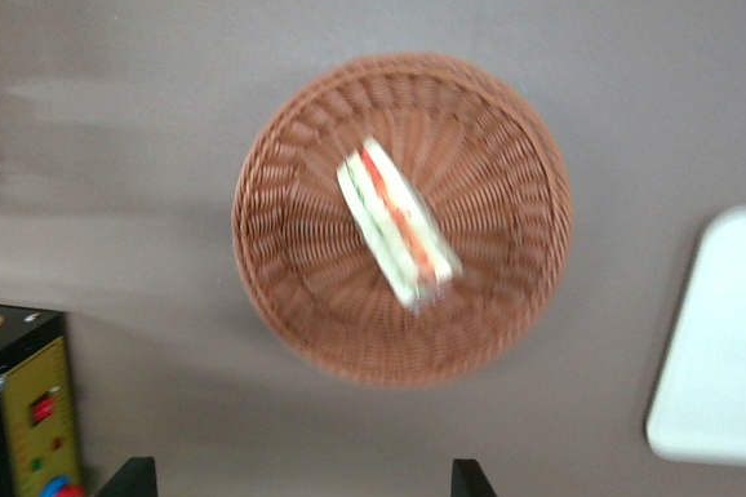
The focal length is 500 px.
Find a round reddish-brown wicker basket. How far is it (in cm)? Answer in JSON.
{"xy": [466, 140], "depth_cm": 44.6}
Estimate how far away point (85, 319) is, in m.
0.55
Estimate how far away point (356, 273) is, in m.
0.50
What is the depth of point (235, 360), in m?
0.55
